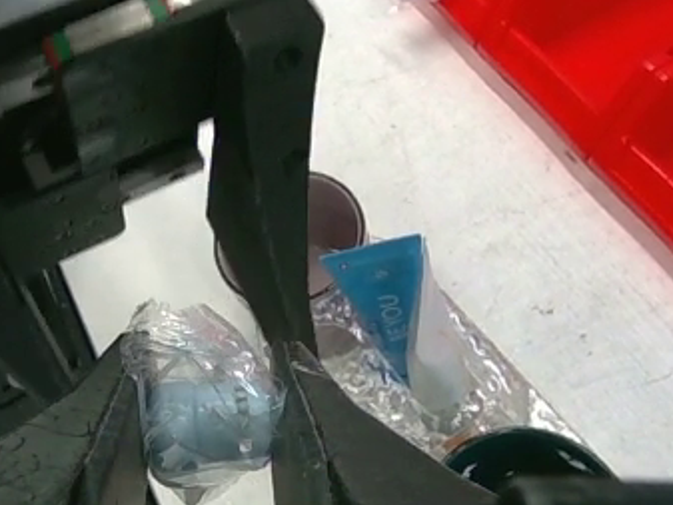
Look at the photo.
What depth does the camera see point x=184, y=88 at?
It's roughly 7.7 in from the lens.
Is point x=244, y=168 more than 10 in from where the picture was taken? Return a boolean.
False
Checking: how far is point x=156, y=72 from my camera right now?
Maybe 7.2 in.
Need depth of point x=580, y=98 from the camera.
Roughly 20.0 in from the viewpoint.
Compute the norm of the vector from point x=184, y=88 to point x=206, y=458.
They're about 4.1 in apart.
